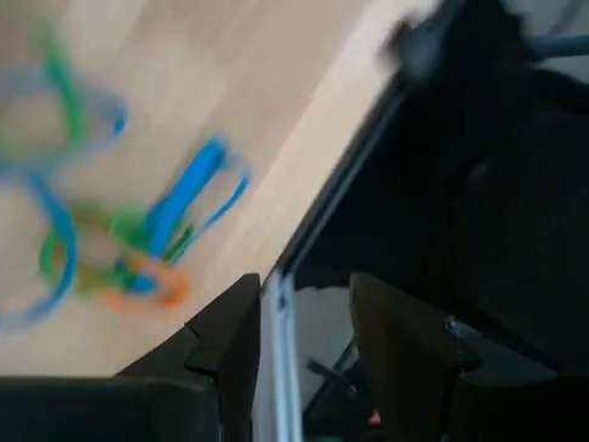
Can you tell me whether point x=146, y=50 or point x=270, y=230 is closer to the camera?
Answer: Point x=146, y=50.
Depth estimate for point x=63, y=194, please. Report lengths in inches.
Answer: 6.0 inches.
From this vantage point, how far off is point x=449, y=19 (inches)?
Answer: 10.1 inches.
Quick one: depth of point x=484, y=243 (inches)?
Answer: 23.2 inches.
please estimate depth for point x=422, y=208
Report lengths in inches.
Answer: 26.1 inches.
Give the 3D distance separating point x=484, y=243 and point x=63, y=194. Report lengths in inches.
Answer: 22.4 inches.
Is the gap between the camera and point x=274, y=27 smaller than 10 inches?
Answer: Yes.
